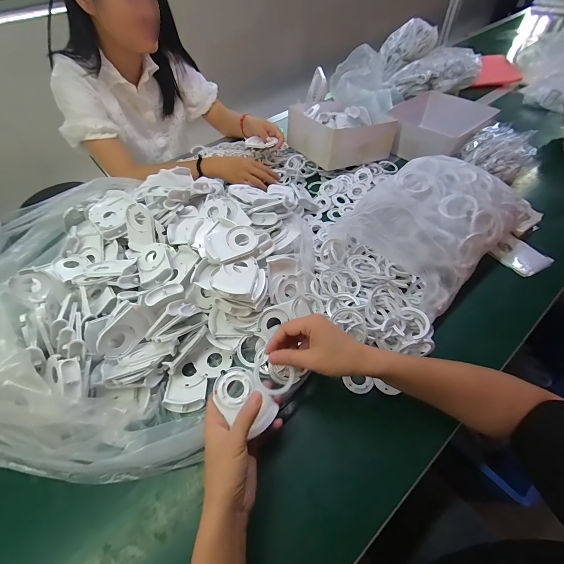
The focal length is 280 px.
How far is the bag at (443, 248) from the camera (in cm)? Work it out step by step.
Edge pixels: (520, 196), (419, 307)
Actual size ≈ 26.0 cm
Size in the image = √((520 − 419)² + (307 − 196)²) = 150 px
Depth = focal length × actual size ÷ size in the image = 280 × 26.0 ÷ 150 = 48.5 cm
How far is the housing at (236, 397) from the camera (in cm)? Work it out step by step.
Edge pixels: (222, 374), (264, 431)
Actual size ≈ 8.6 cm
Size in the image = √((264 − 222)² + (431 − 374)²) = 71 px
Depth = focal length × actual size ÷ size in the image = 280 × 8.6 ÷ 71 = 33.9 cm
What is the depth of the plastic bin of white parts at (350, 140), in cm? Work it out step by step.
Edge pixels: (287, 121), (390, 154)
Actual size ≈ 28.2 cm
Size in the image = √((390 − 287)² + (154 − 121)²) = 108 px
Depth = focal length × actual size ÷ size in the image = 280 × 28.2 ÷ 108 = 73.1 cm
